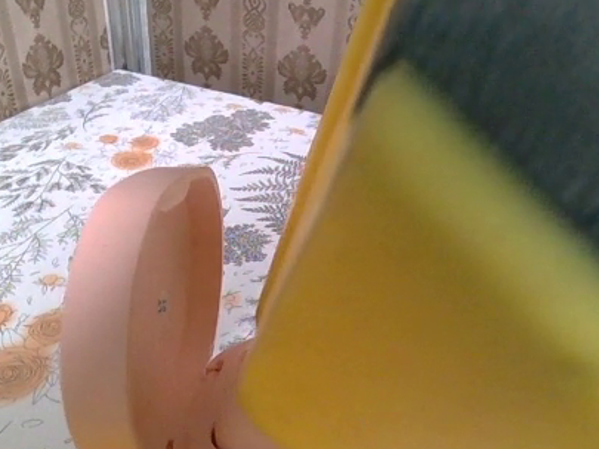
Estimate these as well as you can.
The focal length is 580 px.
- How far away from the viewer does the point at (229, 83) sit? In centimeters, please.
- 81.8cm
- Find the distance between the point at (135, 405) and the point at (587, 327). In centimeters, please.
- 4.9cm
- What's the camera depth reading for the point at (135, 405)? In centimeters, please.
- 6.4cm
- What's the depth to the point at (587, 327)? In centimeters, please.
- 3.4cm
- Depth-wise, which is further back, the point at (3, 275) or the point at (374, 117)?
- The point at (3, 275)
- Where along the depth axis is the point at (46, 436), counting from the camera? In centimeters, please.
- 30.0cm
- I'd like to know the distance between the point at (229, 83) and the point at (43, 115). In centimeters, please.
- 26.4cm
